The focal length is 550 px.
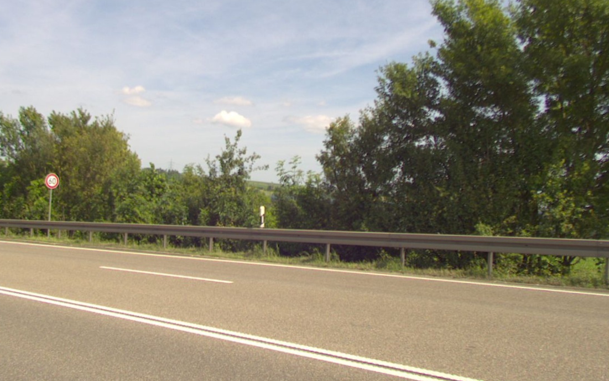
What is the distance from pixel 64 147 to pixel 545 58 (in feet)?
69.2

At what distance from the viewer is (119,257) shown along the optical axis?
1548 centimetres

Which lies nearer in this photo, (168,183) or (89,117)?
(168,183)

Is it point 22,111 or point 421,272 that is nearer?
point 421,272

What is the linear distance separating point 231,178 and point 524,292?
11.8 meters

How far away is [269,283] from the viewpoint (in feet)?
34.3

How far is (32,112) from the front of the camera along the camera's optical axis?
26.8 metres

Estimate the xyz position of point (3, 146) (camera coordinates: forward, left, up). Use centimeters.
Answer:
(2628, 1522, 218)

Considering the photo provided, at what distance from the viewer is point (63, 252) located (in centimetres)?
1710

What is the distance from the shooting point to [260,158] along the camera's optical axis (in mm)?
19503

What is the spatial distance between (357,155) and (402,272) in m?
4.94

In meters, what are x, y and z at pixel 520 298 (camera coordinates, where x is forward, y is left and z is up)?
(9.25, -3.38, -1.66)

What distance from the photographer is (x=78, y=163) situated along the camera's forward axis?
2564 centimetres

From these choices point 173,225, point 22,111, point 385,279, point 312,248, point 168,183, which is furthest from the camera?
point 22,111

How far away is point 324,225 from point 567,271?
21.8 feet

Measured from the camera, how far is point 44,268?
12.5m

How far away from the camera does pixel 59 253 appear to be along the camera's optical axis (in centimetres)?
1661

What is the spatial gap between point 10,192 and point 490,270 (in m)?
23.8

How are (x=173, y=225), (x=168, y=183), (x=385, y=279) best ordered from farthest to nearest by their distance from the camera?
(x=168, y=183) > (x=173, y=225) > (x=385, y=279)

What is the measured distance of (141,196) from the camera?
22.0 metres

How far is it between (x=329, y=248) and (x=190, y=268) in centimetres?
496

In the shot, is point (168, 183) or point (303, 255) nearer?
point (303, 255)

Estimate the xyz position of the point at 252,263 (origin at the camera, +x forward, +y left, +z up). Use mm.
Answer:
(14049, 1339, -1822)
